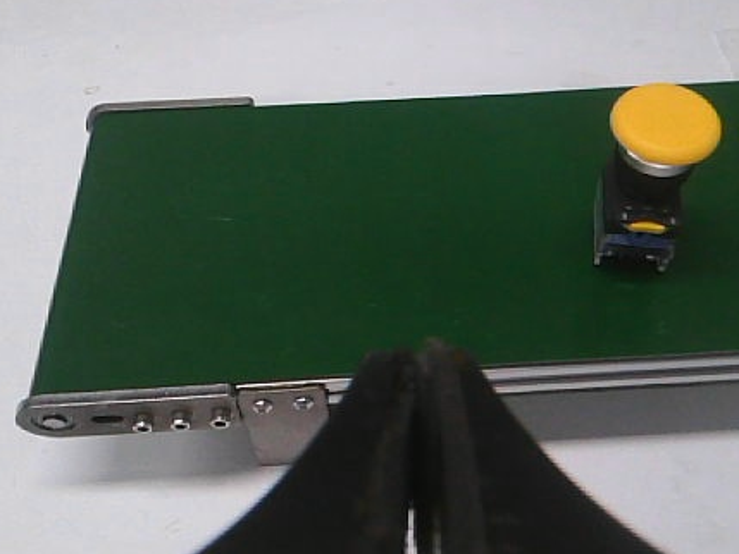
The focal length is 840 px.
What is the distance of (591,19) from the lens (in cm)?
53.9

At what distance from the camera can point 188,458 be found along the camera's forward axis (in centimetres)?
38.2

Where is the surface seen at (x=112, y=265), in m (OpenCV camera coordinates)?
(-0.106, -0.005, 0.358)

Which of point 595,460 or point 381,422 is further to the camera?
point 595,460

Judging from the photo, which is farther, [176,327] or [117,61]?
[117,61]

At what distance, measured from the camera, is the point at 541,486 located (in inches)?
3.24

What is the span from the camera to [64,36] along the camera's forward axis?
544 millimetres

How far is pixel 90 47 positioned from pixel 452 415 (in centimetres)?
50.5

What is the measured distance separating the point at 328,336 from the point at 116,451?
0.12 meters

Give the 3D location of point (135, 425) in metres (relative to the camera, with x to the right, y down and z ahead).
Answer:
(-0.087, 0.055, 0.328)

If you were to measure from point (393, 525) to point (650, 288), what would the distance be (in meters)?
0.28

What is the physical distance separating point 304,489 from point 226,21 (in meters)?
0.51

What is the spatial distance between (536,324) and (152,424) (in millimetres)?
152

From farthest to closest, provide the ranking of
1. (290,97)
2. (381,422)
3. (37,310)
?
(290,97)
(37,310)
(381,422)

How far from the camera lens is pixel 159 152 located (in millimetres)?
394

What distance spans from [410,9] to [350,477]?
1.668 ft

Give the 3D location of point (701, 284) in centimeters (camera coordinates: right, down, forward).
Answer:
(13.5, 0.3, 33.8)

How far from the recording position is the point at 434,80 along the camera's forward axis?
51.4 centimetres

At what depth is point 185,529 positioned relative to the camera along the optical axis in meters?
0.36

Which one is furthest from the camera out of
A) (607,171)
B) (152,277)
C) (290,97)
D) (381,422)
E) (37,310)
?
(290,97)

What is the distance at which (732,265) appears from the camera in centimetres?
34.3

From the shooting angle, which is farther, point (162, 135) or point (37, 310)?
point (37, 310)

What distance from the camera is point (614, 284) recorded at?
34.0cm
